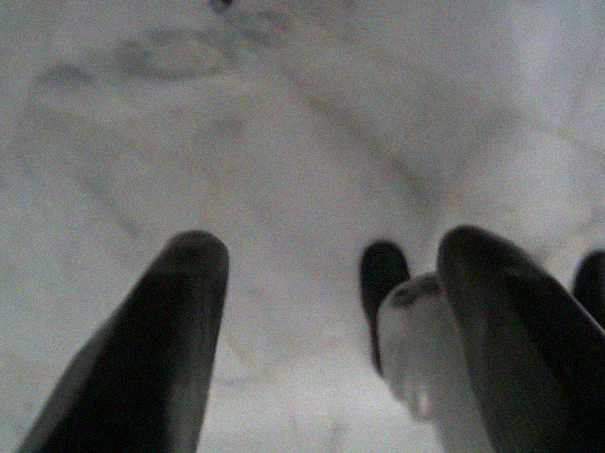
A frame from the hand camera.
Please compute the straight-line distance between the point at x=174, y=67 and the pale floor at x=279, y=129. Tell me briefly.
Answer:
About 17.7 centimetres apart.
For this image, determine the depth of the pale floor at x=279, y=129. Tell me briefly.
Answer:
63.4 centimetres.
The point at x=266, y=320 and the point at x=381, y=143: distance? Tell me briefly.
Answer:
Close to 29.8 centimetres.
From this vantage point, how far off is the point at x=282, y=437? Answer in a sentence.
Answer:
It's about 64.4 centimetres away.
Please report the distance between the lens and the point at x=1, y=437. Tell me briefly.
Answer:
67.8 centimetres from the camera.
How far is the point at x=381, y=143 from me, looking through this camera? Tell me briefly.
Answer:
Approximately 62.5 centimetres.
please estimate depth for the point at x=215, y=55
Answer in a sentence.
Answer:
That's 63.8 centimetres.
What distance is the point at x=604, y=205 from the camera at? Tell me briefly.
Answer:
About 61.3 centimetres.
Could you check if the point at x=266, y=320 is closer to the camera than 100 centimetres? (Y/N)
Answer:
Y.
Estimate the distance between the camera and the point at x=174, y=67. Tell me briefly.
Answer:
Maybe 64.4 centimetres.
